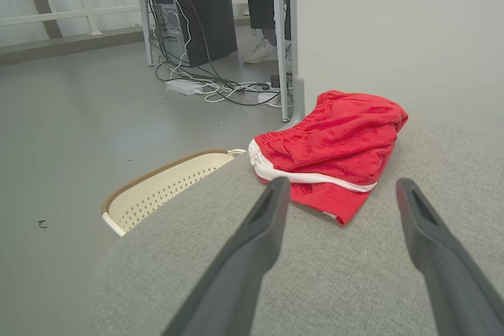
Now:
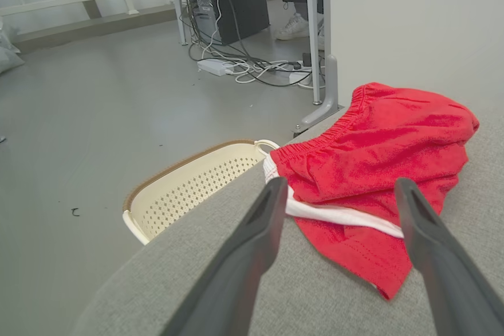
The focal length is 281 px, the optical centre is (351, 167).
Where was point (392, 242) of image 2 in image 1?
[346, 192]
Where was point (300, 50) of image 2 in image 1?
[268, 73]
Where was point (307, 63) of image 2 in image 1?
[275, 85]
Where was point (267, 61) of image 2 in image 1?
[236, 82]
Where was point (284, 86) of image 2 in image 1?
[253, 105]
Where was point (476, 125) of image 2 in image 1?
[406, 117]
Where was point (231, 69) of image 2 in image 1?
[200, 89]
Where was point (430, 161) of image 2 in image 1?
[370, 136]
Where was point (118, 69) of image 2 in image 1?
[81, 88]
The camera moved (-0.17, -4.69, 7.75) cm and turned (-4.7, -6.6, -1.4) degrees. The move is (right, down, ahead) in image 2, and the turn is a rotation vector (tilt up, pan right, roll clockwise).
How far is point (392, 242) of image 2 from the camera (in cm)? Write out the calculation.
Same point in image 1: (346, 192)
Lens distortion: small
Without the rotation = (346, 192) rotated by (4.7, 6.6, 1.4) degrees = (378, 169)
Parallax in y = 169 - 242 = -73 px
Pixels from centre = 169 - 167 = 2 px
Depth = (focal length * move down - pixels from centre * move ahead) / parallax = (281 * (-4.69) - 2 * 7.75) / (-73) = (-1317.89 - 15.5) / (-73) = -1333.39 / (-73) = 18.3 cm
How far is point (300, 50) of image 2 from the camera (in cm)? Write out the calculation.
Same point in image 1: (268, 73)
Lens distortion: small
Without the rotation = (268, 73) rotated by (4.7, 6.6, 1.4) degrees = (303, 48)
Parallax in x = 303 - 300 = 3 px, too small to triangulate
Depth by eye: about 160.8 cm
